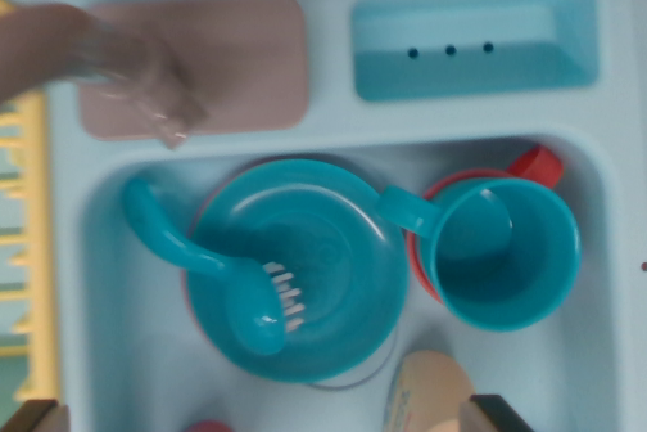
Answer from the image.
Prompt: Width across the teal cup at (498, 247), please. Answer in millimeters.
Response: 59

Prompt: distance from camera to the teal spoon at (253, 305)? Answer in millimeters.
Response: 320

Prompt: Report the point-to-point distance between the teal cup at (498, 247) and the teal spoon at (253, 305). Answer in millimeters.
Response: 107

